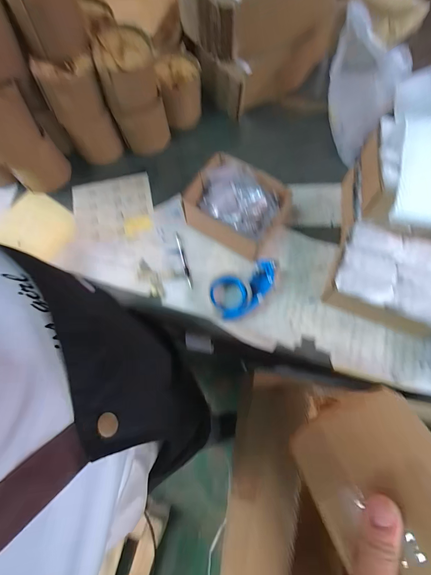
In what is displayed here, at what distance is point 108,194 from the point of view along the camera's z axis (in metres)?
0.685

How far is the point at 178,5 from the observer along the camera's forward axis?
638 millimetres

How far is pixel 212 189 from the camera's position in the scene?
582mm

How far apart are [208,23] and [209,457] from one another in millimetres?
1460

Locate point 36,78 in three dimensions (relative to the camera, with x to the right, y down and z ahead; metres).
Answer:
(-0.346, -0.404, 0.536)

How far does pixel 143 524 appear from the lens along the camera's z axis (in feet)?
3.360

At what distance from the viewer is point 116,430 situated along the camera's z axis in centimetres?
19.0

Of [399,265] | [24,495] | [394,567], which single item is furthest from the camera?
[399,265]

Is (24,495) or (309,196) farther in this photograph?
(309,196)

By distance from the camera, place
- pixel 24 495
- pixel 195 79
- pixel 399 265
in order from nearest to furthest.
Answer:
pixel 24 495 < pixel 399 265 < pixel 195 79

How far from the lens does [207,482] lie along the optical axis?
1.169 metres

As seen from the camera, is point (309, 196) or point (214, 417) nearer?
point (309, 196)

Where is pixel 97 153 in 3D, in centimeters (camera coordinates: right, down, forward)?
(-28.8, -32.6, 67.9)

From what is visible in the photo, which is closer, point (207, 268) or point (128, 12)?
point (207, 268)

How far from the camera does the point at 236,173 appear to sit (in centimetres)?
57.3

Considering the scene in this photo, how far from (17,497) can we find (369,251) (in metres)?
0.570

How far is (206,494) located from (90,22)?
1.528 m

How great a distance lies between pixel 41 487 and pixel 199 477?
49.15 inches

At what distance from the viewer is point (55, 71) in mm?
546

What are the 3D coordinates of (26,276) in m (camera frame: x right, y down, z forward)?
(-0.152, -0.009, 0.225)

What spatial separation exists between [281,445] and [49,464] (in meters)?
0.592

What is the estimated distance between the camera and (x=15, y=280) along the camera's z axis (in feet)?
0.715

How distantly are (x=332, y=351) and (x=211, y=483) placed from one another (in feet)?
3.136
